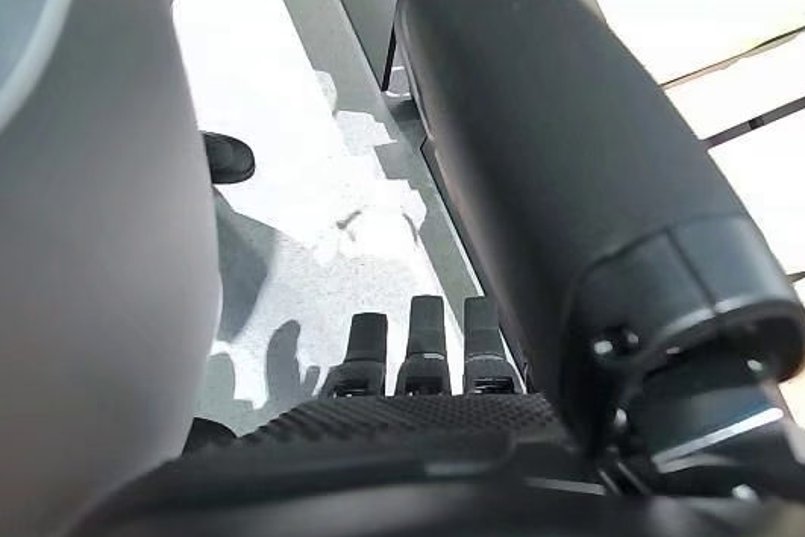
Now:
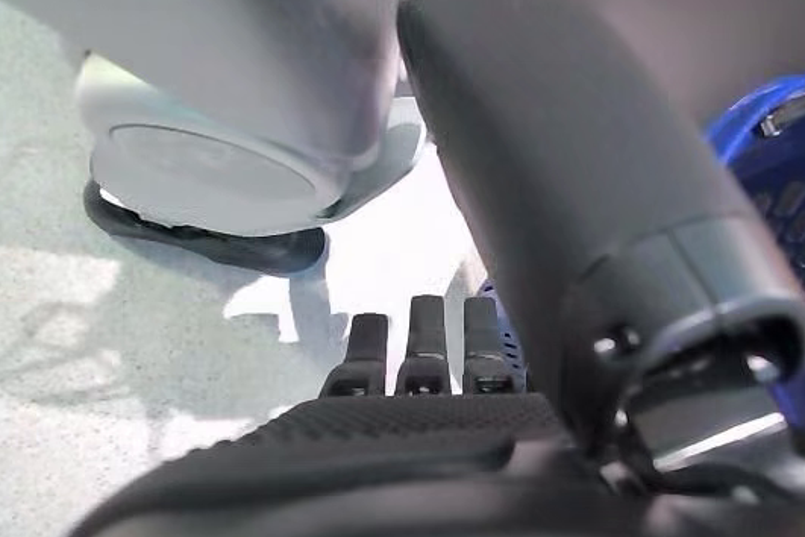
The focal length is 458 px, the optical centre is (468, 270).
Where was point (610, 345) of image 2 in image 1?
on the gripper
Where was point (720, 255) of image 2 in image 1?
on the gripper
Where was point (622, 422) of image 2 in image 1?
on the gripper
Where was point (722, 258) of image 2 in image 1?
on the gripper
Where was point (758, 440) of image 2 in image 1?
on the gripper
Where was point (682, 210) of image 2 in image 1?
on the gripper
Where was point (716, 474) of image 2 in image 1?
on the gripper
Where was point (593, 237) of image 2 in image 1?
on the gripper
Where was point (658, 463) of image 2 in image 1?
on the gripper
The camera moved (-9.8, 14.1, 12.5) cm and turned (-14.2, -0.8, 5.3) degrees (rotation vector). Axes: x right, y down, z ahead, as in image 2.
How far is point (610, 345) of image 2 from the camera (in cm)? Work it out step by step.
Same point in image 1: it moves with the camera, so can't triangulate
Depth by eye: about 5.5 cm
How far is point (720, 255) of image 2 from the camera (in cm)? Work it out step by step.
Same point in image 1: it moves with the camera, so can't triangulate
Depth by eye: about 5.4 cm
